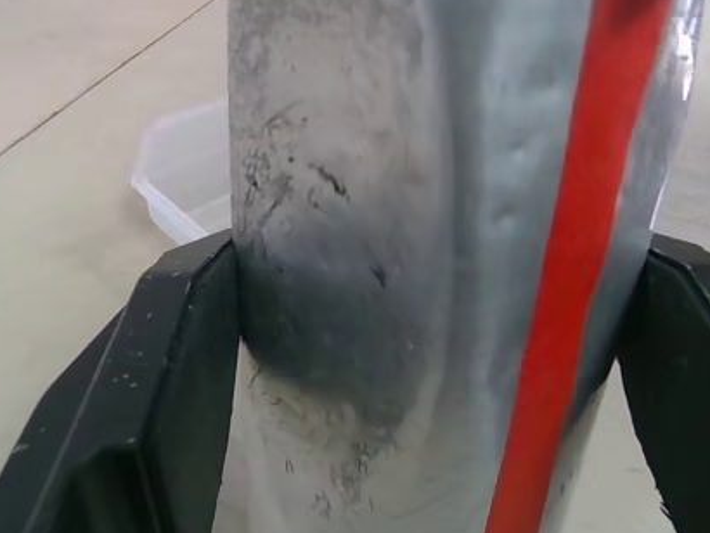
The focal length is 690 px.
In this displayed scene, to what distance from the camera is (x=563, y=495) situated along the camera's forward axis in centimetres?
9.4

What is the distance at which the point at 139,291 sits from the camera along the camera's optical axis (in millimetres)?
78

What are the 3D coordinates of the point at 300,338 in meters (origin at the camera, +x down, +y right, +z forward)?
(0.009, -0.007, 0.083)

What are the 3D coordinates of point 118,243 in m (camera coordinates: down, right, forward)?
(-0.009, -0.085, 0.246)

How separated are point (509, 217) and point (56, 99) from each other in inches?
11.98

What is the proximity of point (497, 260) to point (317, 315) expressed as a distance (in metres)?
0.023

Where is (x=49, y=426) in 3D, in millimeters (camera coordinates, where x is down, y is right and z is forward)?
(14, -28, 63)

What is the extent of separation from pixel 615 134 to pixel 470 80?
0.051ft

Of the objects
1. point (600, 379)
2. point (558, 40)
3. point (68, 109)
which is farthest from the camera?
point (68, 109)

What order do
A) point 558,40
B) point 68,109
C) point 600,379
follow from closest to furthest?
point 558,40
point 600,379
point 68,109

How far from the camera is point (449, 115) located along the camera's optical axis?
6.3 cm

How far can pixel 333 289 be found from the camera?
7.7 cm

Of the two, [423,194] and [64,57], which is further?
[64,57]

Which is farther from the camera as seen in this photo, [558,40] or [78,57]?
[78,57]

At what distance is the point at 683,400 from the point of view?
0.246 ft

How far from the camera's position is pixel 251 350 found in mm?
94

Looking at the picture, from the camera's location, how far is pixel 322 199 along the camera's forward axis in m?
0.074

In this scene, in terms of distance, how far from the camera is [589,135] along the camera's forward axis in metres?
0.064

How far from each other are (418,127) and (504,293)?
19 millimetres

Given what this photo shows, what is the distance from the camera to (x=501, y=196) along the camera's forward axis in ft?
0.214

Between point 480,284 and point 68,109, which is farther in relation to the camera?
point 68,109

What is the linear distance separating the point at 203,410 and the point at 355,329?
0.019m
